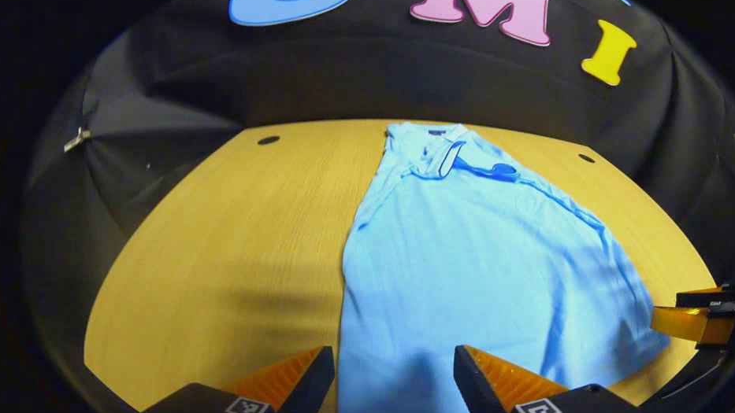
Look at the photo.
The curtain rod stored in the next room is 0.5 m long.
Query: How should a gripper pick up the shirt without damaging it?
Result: Pinch a fold of the fabric gently and lift it slowly so it doesn't snag or stretch.
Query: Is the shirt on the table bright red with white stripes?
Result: No, it's plain light blue.
Query: How far from the camera would you say pixel x=384, y=228 is? No need to be exact.
Result: 28 centimeters
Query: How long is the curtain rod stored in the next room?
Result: The curtain rod is 0.5 m long.
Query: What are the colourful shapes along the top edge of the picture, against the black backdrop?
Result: Cut-out letters
